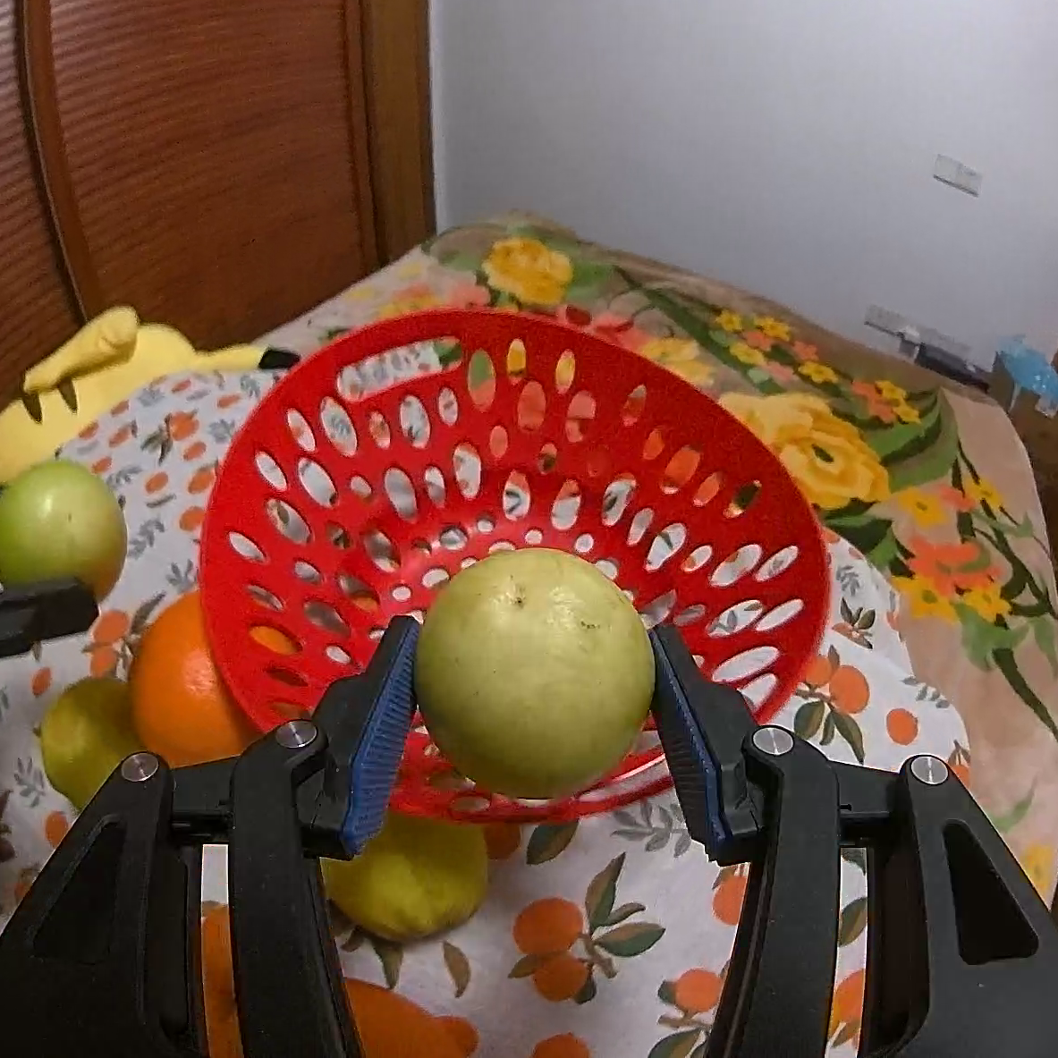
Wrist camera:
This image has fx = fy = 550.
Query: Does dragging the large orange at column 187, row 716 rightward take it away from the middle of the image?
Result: no
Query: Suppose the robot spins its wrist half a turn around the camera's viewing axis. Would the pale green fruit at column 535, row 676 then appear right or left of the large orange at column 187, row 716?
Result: left
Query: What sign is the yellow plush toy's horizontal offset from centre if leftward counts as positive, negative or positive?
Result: positive
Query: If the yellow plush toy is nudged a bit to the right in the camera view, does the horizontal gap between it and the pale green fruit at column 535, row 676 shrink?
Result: yes
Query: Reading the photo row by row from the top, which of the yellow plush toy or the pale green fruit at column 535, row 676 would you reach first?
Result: the yellow plush toy
